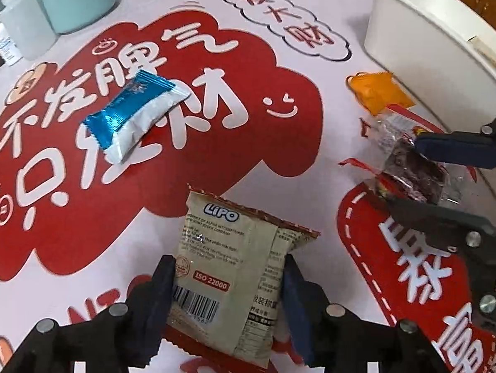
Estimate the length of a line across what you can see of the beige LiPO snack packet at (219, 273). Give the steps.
True span: about 5.0 cm
Edges: (174, 256), (279, 296)
Apparent span = sqrt((279 - 174)^2 + (296 - 256)^2) = 112 px
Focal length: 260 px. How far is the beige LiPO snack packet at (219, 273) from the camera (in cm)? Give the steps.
Distance from the camera = focal length * true span / apparent span = 260 * 5.0 / 112 = 11.6 cm
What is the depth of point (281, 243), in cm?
11.0
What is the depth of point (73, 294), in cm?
13.6
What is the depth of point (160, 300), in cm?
8.7
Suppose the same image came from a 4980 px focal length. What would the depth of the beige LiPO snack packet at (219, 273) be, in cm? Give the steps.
Distance from the camera = focal length * true span / apparent span = 4980 * 5.0 / 112 = 222.3 cm
